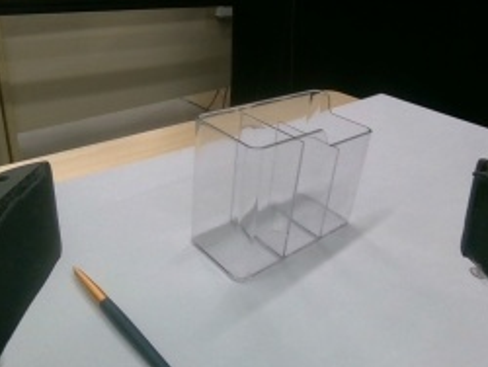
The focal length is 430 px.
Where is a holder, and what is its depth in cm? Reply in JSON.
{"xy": [280, 149], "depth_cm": 25.1}
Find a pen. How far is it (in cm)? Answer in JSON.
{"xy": [116, 317], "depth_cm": 24.6}
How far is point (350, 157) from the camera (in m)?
0.31
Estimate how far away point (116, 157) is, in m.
0.48
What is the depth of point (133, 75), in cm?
173.6
